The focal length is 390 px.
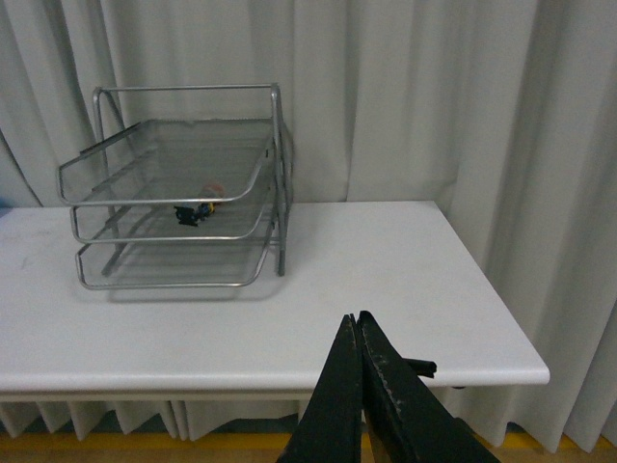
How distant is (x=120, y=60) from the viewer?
628 mm

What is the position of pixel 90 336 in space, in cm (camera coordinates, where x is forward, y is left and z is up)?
(49.3, 28.3, -12.9)

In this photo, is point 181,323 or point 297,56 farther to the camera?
point 297,56

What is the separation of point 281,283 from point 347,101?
36.0 centimetres

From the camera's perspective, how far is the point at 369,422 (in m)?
0.082

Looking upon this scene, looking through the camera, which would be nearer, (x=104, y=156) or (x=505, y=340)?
(x=505, y=340)

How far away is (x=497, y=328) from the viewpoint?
488mm

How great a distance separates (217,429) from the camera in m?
1.203

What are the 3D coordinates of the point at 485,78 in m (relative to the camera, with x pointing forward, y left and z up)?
(0.662, -0.307, 0.274)

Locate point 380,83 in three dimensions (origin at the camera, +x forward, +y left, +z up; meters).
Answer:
(0.682, -0.127, 0.272)

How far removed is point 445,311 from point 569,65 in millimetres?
474

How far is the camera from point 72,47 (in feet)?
2.063

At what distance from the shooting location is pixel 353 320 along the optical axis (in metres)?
0.096

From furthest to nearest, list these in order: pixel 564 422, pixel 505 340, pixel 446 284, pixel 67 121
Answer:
pixel 564 422, pixel 67 121, pixel 446 284, pixel 505 340

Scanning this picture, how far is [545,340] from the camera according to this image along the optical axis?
943 mm

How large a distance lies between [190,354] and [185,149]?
398 mm

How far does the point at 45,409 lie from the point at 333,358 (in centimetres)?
135.2

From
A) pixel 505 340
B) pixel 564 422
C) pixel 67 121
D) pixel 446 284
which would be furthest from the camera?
pixel 564 422

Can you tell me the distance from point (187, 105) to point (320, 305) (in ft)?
1.383

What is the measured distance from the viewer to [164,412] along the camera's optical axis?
108.4 centimetres

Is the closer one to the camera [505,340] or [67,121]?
[505,340]

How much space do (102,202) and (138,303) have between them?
15.7 cm

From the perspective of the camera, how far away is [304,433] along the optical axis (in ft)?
0.200
